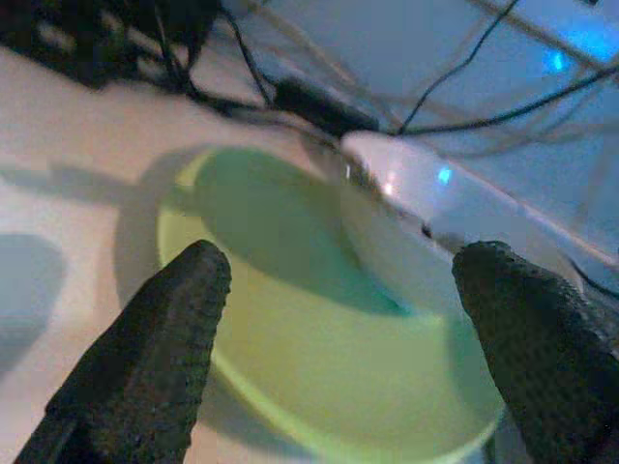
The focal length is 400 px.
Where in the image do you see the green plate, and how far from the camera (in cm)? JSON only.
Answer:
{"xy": [320, 368], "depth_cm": 17.3}

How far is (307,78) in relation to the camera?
0.50m

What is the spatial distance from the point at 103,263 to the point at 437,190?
0.743ft

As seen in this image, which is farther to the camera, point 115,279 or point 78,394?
point 115,279

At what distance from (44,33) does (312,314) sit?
273 millimetres

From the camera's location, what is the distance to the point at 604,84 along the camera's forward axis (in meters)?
0.40

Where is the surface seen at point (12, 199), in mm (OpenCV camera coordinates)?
(-140, -16, 181)

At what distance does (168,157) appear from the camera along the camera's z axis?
0.882 ft

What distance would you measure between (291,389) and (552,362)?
0.11m

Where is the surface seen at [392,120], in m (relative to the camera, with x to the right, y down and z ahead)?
(0.101, -0.142, 0.487)

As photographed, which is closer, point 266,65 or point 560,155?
point 560,155

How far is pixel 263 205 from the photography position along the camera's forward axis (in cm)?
25.3

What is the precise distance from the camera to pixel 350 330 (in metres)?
0.20

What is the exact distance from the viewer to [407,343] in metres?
0.21

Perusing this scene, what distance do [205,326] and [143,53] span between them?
36.0 cm

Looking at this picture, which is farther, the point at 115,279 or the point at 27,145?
the point at 27,145

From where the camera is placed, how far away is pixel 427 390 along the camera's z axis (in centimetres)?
19.2

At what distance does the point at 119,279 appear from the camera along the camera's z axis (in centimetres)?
17.2
